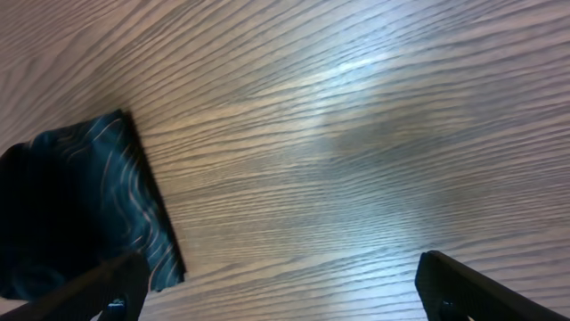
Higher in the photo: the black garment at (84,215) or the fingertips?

the black garment at (84,215)

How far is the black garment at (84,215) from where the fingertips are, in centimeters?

31.8

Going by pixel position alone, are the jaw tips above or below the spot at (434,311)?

above

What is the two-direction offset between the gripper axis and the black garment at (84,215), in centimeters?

22.3 to the left and 11.9 down

